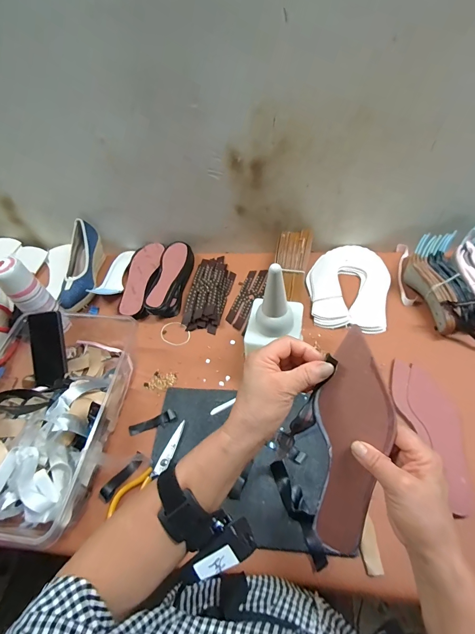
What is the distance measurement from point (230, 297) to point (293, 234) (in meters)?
0.22

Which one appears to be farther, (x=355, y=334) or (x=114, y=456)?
(x=114, y=456)

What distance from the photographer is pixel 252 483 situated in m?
0.52

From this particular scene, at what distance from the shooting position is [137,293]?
0.77 metres

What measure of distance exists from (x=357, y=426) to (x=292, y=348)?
0.329ft

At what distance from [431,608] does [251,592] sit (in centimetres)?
18.7

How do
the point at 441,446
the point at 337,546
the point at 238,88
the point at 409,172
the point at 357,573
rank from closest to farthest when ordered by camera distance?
the point at 337,546, the point at 357,573, the point at 441,446, the point at 238,88, the point at 409,172

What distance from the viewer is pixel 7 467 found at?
48.0 cm

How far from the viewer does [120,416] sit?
61.3 cm

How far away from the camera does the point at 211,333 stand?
0.72 meters

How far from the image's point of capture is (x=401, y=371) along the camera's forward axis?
0.61 m

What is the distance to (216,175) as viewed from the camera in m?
0.71

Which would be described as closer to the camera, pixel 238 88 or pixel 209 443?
pixel 209 443

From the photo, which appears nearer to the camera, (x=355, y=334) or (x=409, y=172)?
(x=355, y=334)

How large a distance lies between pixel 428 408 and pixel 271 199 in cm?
54.4

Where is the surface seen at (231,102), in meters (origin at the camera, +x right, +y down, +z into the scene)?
(-0.011, -0.401, 0.593)

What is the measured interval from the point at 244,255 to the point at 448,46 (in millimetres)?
549

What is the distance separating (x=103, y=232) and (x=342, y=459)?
85.0 centimetres

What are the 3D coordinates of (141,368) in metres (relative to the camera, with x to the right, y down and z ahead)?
(-0.207, 0.111, 0.682)

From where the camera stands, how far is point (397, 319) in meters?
0.69

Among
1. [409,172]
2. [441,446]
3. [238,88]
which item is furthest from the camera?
[409,172]

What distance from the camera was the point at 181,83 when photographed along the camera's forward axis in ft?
1.87

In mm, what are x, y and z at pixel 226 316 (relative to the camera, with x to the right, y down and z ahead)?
(-25, -1, 735)
